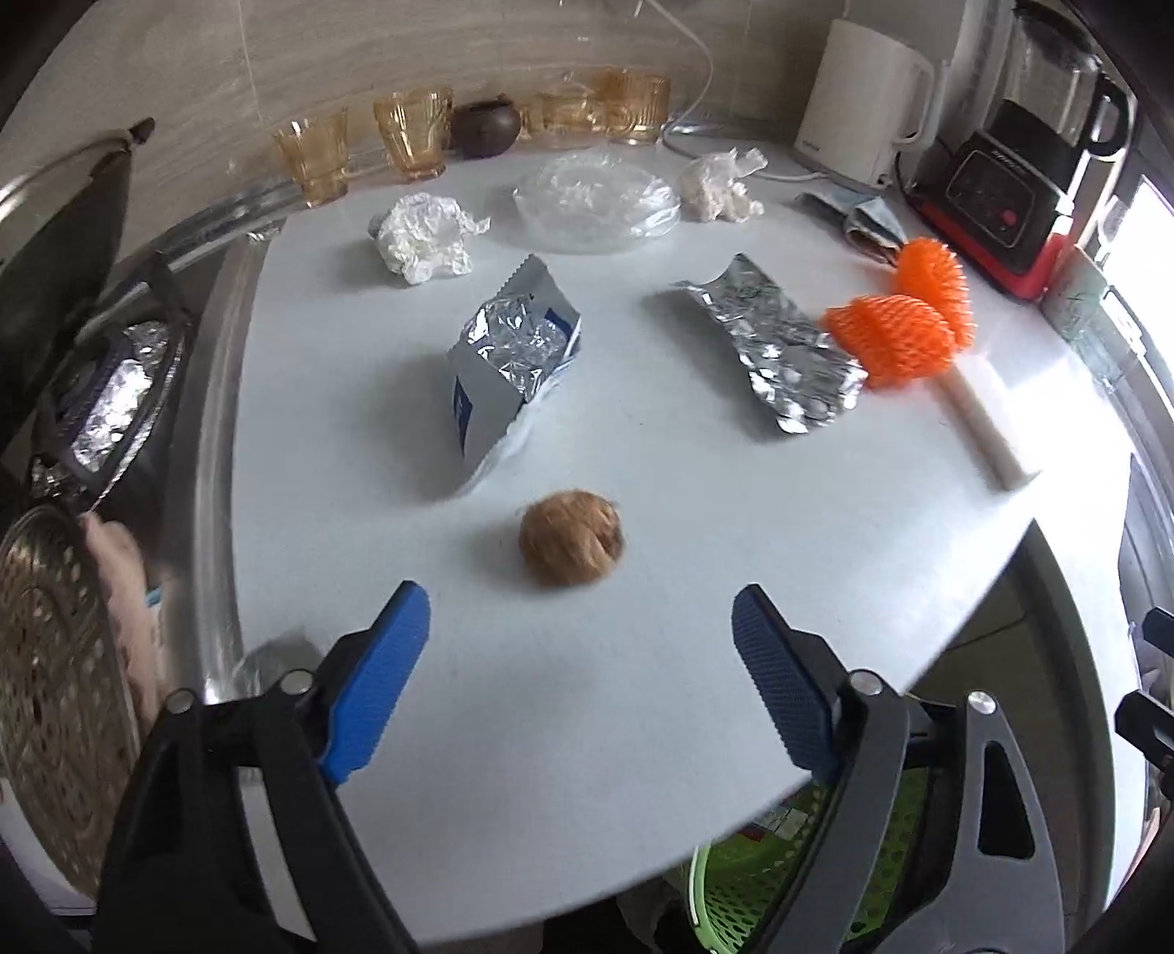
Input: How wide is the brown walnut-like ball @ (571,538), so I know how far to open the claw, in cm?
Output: 3.5
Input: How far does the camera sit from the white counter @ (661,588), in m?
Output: 0.159
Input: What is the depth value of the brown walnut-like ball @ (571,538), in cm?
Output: 14.3
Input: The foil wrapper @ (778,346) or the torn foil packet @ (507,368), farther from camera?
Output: foil wrapper
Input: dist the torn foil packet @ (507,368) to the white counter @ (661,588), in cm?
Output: 9.6
